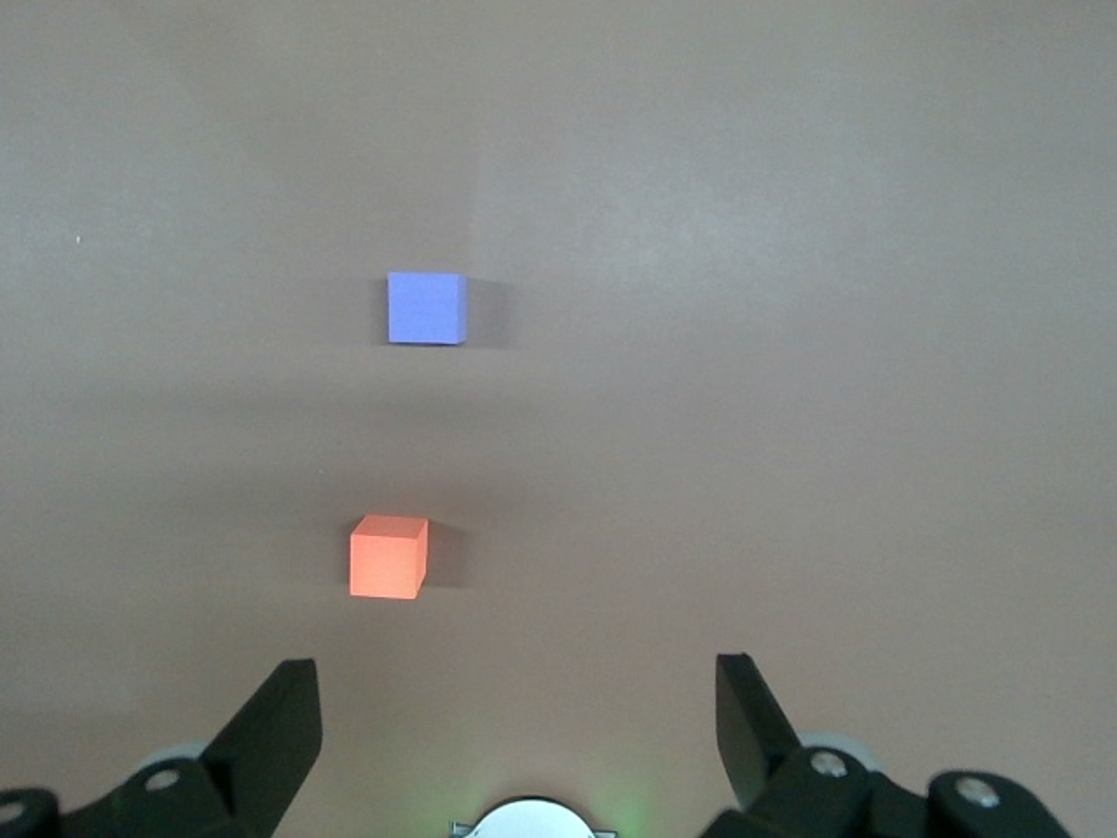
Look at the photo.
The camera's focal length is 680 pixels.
Suppose the robot wants the orange block at pixel [386, 542] dead centre in its view. Should it rotate the camera left or right?
left
Which is safer from a crop that removes the bottom part of the photo, the orange block at pixel [386, 542] or the blue block at pixel [424, 301]?
the blue block
